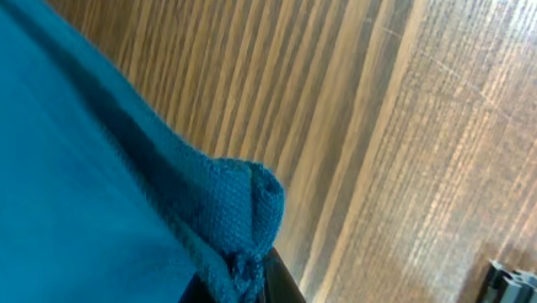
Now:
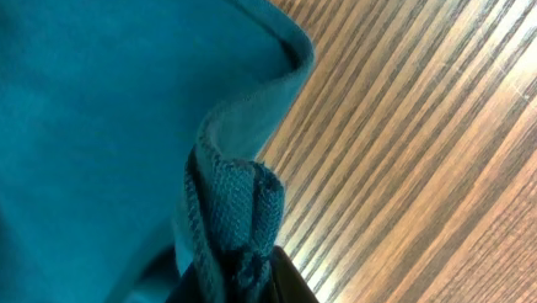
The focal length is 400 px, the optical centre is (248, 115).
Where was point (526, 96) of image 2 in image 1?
[369, 19]
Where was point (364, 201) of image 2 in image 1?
[267, 143]
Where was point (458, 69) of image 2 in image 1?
[305, 12]
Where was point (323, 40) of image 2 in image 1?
[193, 18]
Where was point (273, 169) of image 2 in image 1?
[185, 133]
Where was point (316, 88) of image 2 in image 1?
[199, 57]
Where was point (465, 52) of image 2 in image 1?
out of view
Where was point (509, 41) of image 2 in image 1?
out of view
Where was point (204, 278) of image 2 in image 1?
on the gripper
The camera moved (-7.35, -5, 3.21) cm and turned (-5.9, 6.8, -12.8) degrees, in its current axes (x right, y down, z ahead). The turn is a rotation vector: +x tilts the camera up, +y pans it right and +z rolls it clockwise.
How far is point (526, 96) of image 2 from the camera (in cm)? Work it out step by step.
Match in image 1: (369, 19)
Lens distortion: small
Without the rotation = (369, 19) rotated by (5.9, -6.8, 12.8) degrees = (344, 3)
Shift in x = 344 - 526 = -182 px
Pixels from centre = 344 - 248 = 96 px
Depth = (focal length * move right - pixels from centre * move ahead) / shift = (400 * (-7.35) - 96 * 3.21) / (-182) = (-2940 - 308.16) / (-182) = -3248.16 / (-182) = 17.8 cm
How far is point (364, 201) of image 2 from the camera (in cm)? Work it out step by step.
Match in image 1: (267, 143)
Lens distortion: small
Without the rotation = (267, 143) rotated by (5.9, -6.8, 12.8) degrees = (218, 100)
Shift in x = 218 - 364 = -146 px
Pixels from centre = 218 - 248 = -30 px
Depth = (focal length * move right - pixels from centre * move ahead) / shift = (400 * (-7.35) - (-30) * 3.21) / (-146) = (-2940 - (-96.3)) / (-146) = -2843.7 / (-146) = 19.5 cm
